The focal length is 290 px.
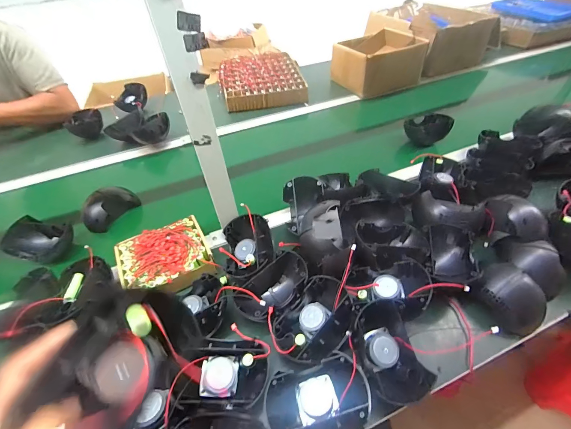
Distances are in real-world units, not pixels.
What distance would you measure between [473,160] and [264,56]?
100.4 cm

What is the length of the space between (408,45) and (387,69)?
13.5 centimetres

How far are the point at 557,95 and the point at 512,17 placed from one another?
0.477m

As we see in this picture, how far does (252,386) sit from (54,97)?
46.03 inches

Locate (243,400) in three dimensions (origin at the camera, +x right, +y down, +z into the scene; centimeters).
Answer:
(-5.7, 25.2, 38.6)

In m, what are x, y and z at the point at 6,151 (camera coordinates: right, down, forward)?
(-1.006, -0.226, 1.026)

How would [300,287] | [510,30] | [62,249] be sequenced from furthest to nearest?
[510,30] → [62,249] → [300,287]

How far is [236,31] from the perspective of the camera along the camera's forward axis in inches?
80.70

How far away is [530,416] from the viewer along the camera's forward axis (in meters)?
0.917

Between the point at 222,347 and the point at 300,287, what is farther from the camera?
the point at 300,287

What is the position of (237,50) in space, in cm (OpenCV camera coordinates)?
(-33.9, -115.0, 201.0)

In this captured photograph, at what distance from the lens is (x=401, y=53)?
98.4cm

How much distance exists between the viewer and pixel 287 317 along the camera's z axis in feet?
1.567

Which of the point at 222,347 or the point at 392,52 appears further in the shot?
the point at 392,52

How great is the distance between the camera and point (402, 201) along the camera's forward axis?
0.582 metres

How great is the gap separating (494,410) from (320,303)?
927 mm

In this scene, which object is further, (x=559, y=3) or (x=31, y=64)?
(x=559, y=3)

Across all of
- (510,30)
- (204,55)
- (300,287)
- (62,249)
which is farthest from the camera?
(204,55)

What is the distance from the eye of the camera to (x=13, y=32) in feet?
3.085

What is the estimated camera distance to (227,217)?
1.889ft

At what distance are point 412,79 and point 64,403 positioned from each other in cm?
129.0

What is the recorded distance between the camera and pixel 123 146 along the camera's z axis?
0.995 metres

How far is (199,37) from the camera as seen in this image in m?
0.364
